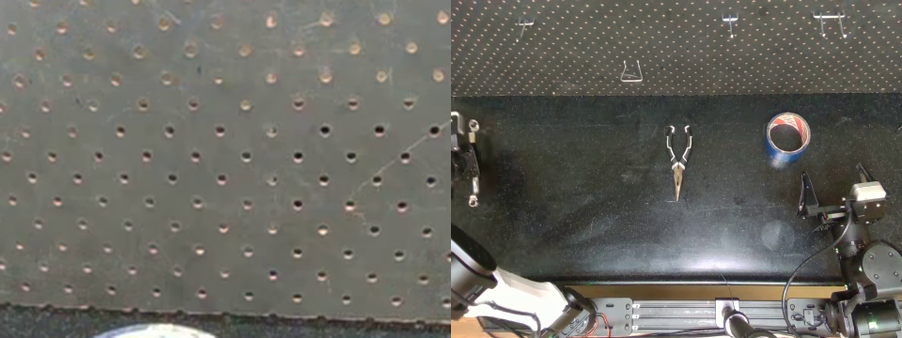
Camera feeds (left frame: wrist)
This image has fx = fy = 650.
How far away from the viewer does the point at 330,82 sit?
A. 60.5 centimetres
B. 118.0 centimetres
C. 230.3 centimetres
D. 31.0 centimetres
D
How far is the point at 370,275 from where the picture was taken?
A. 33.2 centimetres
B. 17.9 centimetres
A
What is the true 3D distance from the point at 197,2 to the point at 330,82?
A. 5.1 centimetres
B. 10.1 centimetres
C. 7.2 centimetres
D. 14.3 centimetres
C
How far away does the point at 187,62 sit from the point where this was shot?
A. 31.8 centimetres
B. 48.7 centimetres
A
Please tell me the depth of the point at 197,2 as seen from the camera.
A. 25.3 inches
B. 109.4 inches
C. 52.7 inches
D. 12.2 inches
D
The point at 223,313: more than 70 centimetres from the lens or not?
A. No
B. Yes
A
